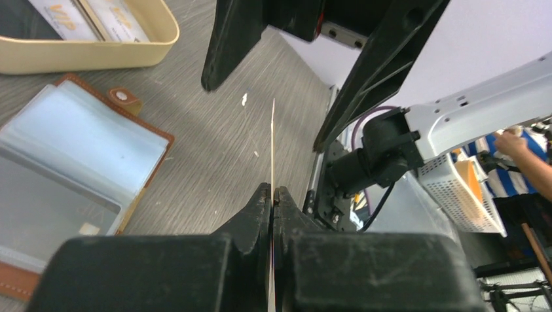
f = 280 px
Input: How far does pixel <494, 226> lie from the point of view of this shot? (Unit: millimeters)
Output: about 815 mm
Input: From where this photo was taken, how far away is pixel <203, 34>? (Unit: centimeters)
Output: about 42 cm
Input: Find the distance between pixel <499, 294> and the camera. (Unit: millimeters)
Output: about 2764 mm
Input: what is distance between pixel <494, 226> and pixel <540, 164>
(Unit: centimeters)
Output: about 61 cm
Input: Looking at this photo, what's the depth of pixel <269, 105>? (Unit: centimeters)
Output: about 45 cm
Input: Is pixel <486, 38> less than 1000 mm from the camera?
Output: yes
